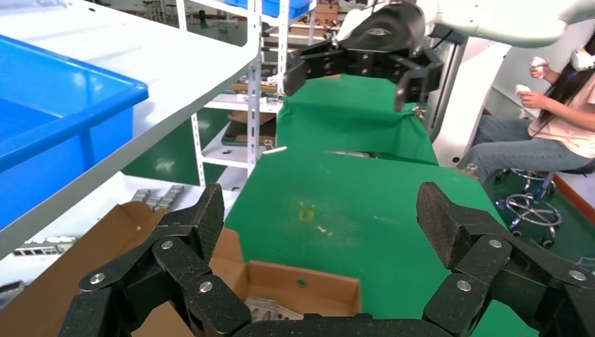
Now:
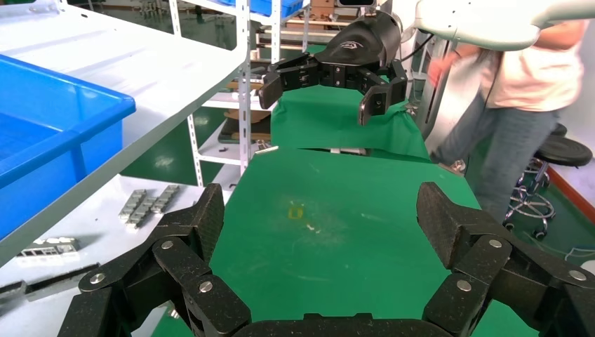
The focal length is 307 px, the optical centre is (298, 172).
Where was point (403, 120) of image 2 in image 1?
[411, 123]
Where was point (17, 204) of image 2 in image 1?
[20, 191]
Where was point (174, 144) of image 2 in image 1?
[175, 146]
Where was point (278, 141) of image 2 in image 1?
[284, 142]
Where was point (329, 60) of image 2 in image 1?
[355, 47]
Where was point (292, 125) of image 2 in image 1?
[298, 127]
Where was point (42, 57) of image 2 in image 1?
[48, 46]
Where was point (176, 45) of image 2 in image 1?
[184, 40]
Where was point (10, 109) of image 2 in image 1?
[14, 96]
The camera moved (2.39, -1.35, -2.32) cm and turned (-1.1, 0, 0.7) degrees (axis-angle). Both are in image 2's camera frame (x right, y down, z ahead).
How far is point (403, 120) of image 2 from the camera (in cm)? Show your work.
In image 1: (411, 123)
Lens distortion: small
Corrected for the turn = (411, 123) rotated by (1.1, 0, -0.7) degrees = (411, 116)
Disparity in x = 411 - 403 = 8 px, too small to triangulate
Estimated depth ≈ 131.6 cm
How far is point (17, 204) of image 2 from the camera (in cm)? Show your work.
In image 1: (20, 191)
Lens distortion: small
Corrected for the turn = (20, 191) rotated by (1.1, 0, -0.7) degrees = (21, 188)
Disparity in y = 188 - 204 = -16 px
Pixels from centre = 188 - 172 = 16 px
Depth = (focal length × move down - pixels from centre × move ahead) / disparity = (307 × (-1.35) - 16 × (-2.32)) / (-16) = (-414.45 - (-37.12)) / (-16) = -377.33 / (-16) = 23.6 cm
